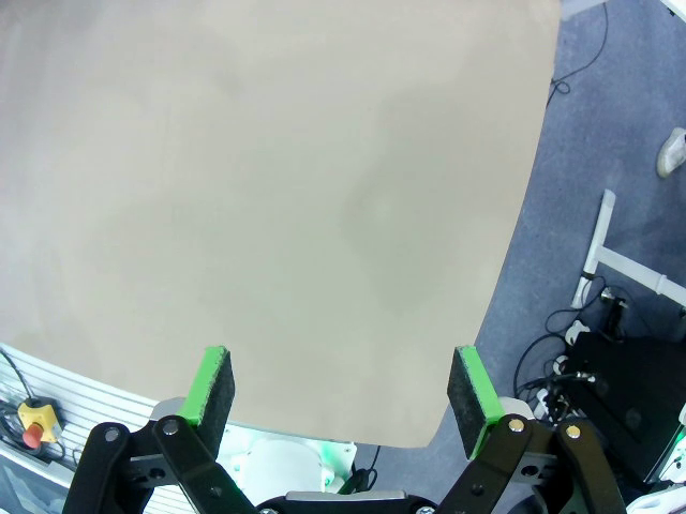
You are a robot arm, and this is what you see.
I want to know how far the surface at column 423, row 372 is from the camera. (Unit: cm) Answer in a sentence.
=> The camera sees the surface at column 423, row 372 at a depth of 45.6 cm.
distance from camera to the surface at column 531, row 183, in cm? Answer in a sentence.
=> The surface at column 531, row 183 has a depth from the camera of 131.6 cm.
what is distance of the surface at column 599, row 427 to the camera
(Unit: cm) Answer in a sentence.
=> Seen from the camera, the surface at column 599, row 427 lies at a depth of 113.4 cm.
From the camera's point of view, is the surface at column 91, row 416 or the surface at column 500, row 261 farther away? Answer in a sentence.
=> Between the surface at column 500, row 261 and the surface at column 91, row 416, the one lying at greater depth is the surface at column 91, row 416.
